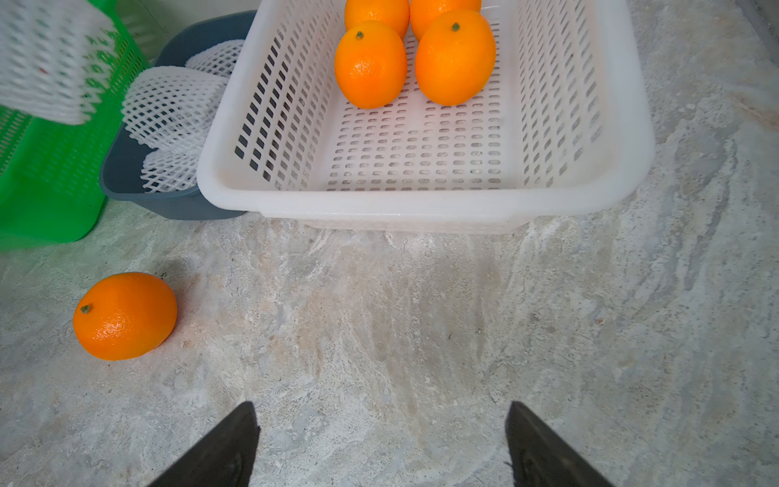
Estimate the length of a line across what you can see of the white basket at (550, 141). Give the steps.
Real size ≈ 26.8 cm
Edges: (216, 116), (649, 116)
Size in pixels = 649 - 216 = 433 px
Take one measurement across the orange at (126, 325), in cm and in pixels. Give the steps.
Real size ≈ 7.2 cm
Edges: (118, 274), (132, 357)
Size in pixels = √((132 - 118)² + (357 - 274)²) = 84 px
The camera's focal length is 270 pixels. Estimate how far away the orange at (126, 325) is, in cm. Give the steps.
Depth = focal length · real size / size in pixels = 270 · 7.2 / 84 = 23.1 cm
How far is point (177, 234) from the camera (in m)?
0.33
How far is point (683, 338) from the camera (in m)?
0.19
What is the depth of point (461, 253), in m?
0.24
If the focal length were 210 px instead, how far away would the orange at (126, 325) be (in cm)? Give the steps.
Depth = focal length · real size / size in pixels = 210 · 7.2 / 84 = 18.0 cm
